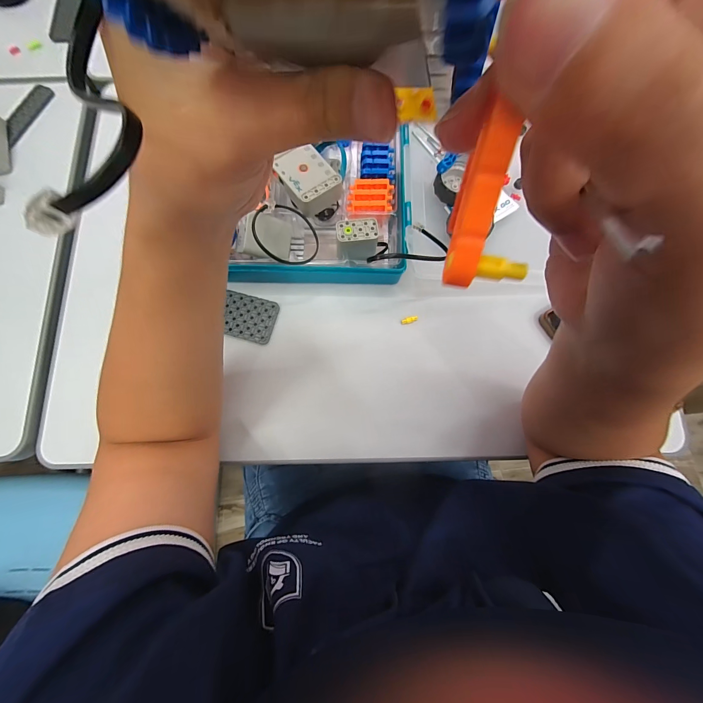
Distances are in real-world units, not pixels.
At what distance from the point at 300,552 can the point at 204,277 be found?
0.698 ft

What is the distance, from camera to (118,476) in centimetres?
20.9

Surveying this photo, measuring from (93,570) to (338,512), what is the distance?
214mm

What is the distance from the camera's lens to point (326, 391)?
0.34 metres

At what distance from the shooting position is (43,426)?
0.32 metres

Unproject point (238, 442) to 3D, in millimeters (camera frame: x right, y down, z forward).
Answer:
(-119, 96, 314)

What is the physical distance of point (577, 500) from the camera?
0.20m

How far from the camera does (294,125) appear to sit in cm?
9.4

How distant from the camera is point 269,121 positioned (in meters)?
0.09

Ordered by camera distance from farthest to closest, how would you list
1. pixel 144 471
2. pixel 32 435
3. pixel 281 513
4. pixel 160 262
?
pixel 281 513
pixel 32 435
pixel 144 471
pixel 160 262

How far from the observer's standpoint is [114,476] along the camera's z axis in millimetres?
211

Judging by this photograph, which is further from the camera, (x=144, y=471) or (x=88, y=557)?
(x=144, y=471)

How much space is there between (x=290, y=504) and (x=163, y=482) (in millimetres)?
271

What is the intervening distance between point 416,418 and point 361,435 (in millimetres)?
64

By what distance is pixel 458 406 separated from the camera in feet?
1.08

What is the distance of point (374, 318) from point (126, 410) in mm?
246

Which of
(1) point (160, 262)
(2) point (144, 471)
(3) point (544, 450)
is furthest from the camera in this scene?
(3) point (544, 450)

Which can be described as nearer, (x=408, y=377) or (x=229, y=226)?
(x=229, y=226)

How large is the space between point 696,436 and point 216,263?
1.38 m

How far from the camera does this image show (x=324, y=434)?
12.94 inches

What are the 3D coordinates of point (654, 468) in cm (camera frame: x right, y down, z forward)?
(21.8, 8.4, 21.5)

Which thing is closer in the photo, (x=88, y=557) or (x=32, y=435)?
(x=88, y=557)

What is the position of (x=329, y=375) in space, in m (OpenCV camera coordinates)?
(-0.025, 0.027, 0.341)
